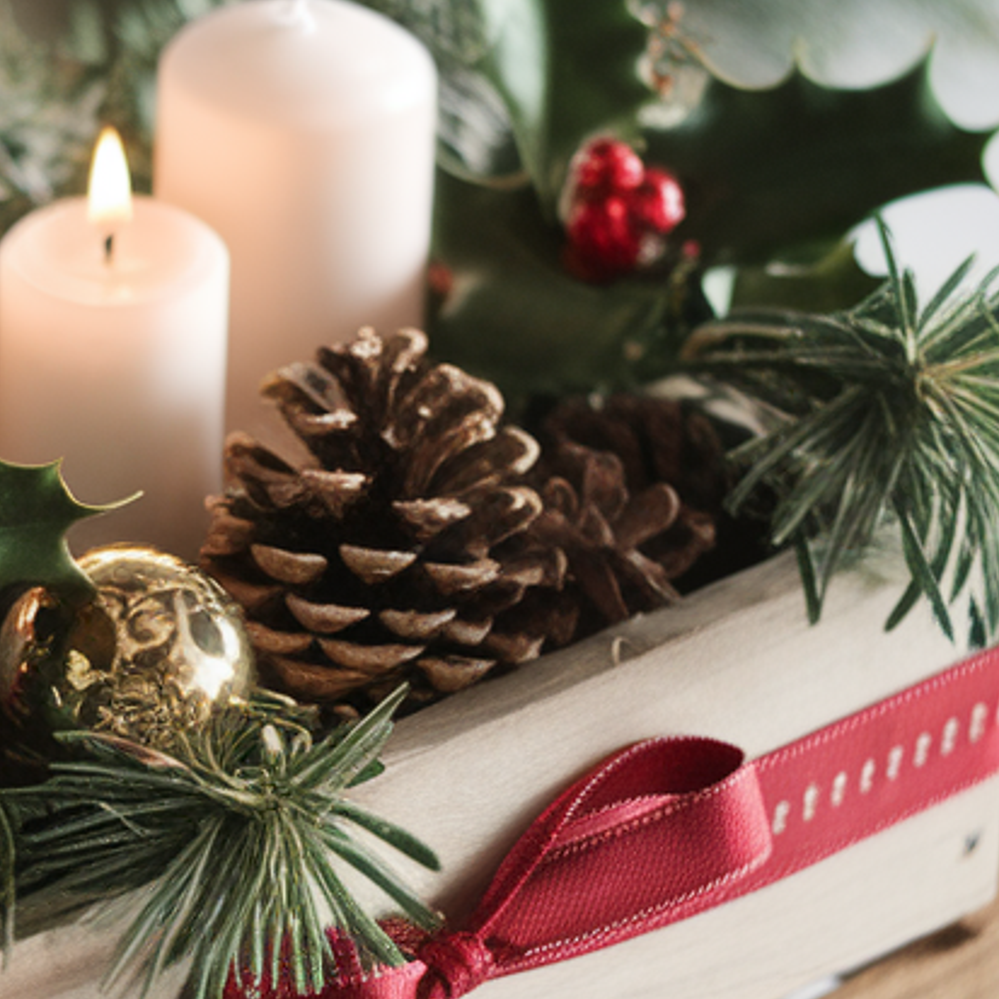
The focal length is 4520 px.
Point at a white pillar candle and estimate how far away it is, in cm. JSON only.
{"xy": [303, 172], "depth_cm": 83.0}
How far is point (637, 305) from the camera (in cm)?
85.0
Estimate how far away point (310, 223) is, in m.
0.84
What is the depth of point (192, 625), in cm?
75.1
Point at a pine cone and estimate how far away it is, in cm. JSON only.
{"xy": [380, 528], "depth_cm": 78.0}
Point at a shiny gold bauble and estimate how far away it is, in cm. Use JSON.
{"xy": [124, 654], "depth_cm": 74.8}
